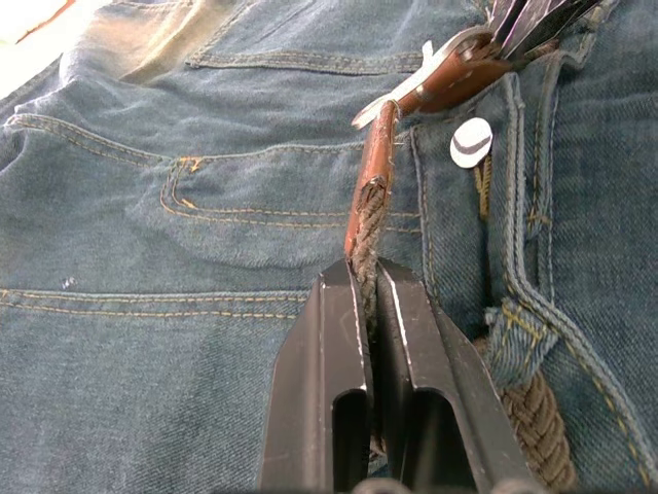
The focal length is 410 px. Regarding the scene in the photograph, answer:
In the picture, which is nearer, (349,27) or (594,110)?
(594,110)

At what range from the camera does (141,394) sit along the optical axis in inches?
5.42

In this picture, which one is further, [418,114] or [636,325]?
[418,114]

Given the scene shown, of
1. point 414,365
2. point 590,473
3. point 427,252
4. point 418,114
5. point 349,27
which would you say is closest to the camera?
point 414,365

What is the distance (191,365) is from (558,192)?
12.9 centimetres

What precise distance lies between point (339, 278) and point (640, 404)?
72 millimetres

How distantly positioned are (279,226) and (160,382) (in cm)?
6.8

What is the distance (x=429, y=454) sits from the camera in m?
0.061

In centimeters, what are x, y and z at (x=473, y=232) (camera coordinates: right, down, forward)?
(4.1, -0.4, 11.4)

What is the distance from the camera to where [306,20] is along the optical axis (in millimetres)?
247

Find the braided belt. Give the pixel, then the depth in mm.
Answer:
[369, 201], 89 mm

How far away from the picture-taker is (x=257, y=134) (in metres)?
0.196

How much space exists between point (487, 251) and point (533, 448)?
1.91 inches

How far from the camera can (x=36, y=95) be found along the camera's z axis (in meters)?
0.326

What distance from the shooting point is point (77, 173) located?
214 mm

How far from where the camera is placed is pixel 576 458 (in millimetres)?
85

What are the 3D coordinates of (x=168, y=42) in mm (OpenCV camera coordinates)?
(-118, -150, 297)

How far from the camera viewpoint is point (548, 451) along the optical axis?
85mm
